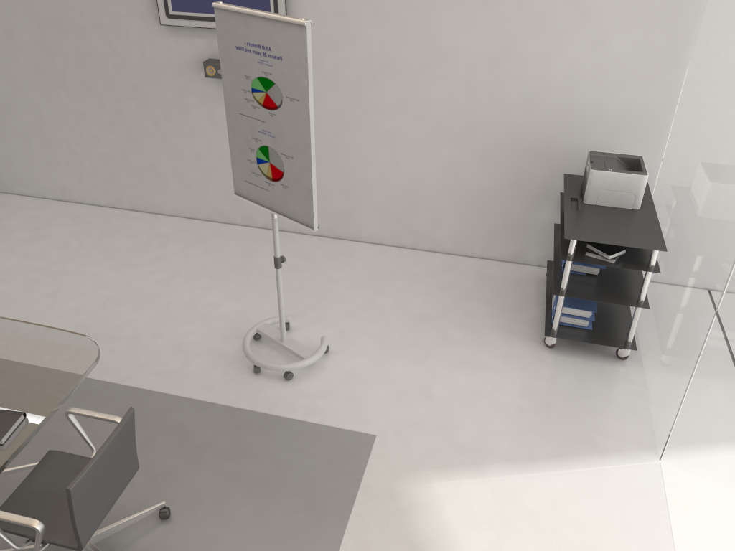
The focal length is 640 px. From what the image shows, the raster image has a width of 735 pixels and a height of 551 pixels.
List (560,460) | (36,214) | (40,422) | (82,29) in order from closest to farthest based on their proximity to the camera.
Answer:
1. (40,422)
2. (560,460)
3. (82,29)
4. (36,214)

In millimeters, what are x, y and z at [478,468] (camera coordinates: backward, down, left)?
(-3365, 1019, -586)

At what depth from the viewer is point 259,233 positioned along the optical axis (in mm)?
5496

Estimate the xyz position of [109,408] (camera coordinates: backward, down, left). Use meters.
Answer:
(-3.69, 0.77, 1.50)

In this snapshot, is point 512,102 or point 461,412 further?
point 512,102

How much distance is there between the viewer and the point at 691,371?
3.11m

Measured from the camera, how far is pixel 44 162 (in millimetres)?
5802

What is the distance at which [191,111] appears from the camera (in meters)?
5.16

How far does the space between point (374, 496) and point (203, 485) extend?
87 cm

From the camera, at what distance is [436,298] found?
469cm

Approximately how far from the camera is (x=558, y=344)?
4.25 meters

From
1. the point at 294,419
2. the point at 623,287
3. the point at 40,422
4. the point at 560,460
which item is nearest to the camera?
the point at 40,422

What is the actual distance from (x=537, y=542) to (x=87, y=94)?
4.78 m

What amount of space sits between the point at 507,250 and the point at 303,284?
164 cm

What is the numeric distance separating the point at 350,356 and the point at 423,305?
778 mm

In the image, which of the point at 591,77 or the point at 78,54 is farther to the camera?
the point at 78,54

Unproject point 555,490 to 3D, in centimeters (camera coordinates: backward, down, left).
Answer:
(-325, 110, -96)

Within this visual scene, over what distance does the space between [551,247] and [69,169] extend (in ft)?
14.1

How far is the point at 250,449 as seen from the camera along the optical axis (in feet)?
11.3

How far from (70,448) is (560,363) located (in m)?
2.94

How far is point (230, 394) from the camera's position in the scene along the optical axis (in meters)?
3.81

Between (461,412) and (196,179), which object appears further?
(196,179)

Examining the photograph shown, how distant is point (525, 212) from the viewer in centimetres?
489
